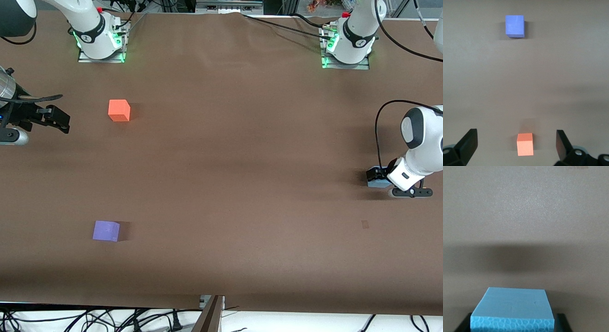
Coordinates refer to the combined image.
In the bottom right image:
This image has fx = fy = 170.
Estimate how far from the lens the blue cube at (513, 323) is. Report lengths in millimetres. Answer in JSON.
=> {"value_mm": 130}
